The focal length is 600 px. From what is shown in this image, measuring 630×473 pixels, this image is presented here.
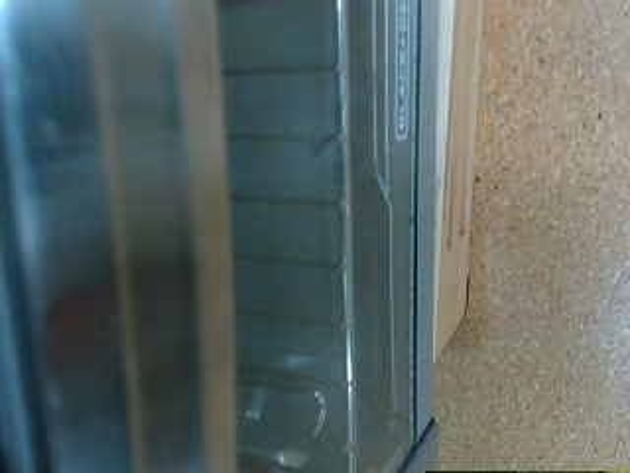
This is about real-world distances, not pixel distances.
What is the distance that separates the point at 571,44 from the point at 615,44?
0.66 inches

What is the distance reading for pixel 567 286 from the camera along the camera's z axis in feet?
0.911

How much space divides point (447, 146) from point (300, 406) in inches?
4.23

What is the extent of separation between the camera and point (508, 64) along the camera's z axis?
26.7cm

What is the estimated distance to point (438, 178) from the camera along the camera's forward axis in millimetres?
220

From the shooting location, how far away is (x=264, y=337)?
191 mm

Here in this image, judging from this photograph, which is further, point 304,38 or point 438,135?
point 438,135

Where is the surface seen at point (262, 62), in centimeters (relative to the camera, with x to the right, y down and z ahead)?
(-1.8, -4.9, 17.1)

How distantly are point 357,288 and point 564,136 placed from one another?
0.456 feet

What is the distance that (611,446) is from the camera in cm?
28.6

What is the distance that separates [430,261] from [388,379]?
0.151ft

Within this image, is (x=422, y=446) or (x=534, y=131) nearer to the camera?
(x=422, y=446)

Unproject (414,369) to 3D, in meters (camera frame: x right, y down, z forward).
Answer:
(0.033, 0.050, 0.226)

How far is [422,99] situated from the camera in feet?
0.671

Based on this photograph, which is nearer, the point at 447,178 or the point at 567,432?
the point at 447,178

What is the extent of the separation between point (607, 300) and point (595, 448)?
0.074 m

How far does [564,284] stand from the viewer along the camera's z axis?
278 mm

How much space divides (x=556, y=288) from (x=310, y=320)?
5.82 inches

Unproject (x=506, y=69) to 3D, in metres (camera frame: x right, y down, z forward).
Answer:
(0.080, -0.073, 0.268)

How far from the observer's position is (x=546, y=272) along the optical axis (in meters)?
0.280

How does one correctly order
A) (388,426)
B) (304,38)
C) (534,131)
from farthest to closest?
(534,131), (388,426), (304,38)

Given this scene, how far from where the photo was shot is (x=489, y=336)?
29.8 centimetres

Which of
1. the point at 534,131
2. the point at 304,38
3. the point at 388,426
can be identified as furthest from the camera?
the point at 534,131
